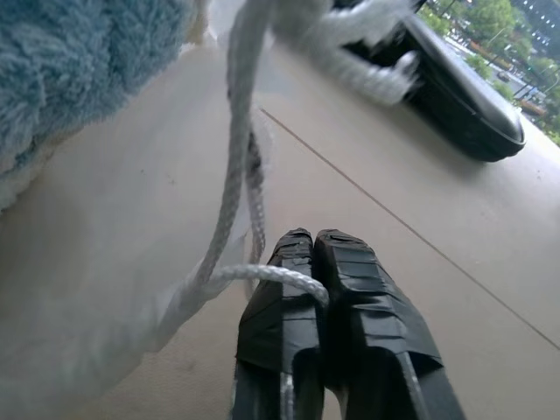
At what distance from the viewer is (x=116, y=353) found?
96 mm

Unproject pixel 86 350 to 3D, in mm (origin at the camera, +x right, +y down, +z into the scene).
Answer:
(-50, 39, 93)

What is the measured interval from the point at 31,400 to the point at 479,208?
0.991 feet

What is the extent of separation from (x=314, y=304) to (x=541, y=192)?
43.3cm

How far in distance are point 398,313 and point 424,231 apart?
0.17 m

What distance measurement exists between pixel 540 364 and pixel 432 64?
9.26 inches

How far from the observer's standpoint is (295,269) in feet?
0.23

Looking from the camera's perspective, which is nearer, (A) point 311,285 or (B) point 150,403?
(A) point 311,285

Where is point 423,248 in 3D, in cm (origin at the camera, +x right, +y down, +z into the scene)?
(9.3, 2.5, 20.9)

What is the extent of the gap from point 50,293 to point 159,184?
5.8 cm

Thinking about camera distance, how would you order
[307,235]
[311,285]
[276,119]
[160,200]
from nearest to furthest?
[311,285] → [307,235] → [160,200] → [276,119]

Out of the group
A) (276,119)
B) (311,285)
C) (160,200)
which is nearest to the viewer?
(311,285)

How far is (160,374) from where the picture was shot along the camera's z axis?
0.331 ft

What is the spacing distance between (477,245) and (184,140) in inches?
8.29

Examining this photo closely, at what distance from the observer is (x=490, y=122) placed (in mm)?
308

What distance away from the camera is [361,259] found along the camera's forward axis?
73mm

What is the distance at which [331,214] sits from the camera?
0.608 feet

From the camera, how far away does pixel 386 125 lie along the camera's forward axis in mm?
281

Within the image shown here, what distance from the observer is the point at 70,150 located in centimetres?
13.3

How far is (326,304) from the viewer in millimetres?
66

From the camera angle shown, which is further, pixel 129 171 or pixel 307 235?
pixel 129 171

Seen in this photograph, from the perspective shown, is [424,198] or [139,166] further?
[424,198]

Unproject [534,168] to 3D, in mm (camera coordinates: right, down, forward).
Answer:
(320, -46, 416)
